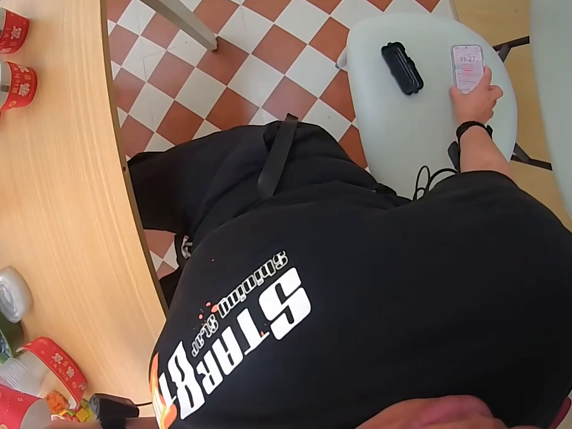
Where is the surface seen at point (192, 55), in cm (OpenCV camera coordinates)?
(-32.1, -56.3, 93.4)

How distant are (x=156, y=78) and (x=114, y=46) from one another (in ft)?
0.801

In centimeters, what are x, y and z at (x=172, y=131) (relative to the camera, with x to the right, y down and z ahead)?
(-40.9, -30.5, 102.8)

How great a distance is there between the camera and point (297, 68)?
37.35 inches

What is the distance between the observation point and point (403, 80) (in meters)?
0.537

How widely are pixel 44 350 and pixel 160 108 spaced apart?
0.886 metres

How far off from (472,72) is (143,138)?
1067 millimetres

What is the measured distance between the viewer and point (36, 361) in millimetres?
400

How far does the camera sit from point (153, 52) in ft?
3.044

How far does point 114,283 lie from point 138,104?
0.850 m

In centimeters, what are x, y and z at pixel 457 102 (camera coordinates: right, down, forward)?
(34.7, -22.4, 51.3)

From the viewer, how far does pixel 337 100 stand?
38.48 inches

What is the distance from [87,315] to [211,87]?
83.7cm

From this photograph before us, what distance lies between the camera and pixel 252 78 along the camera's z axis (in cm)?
96.3

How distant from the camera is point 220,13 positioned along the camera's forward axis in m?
0.884

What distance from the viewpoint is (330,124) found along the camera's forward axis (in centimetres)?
99.5

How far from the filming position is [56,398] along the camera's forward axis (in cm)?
48.8

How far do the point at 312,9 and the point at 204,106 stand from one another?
0.517 metres
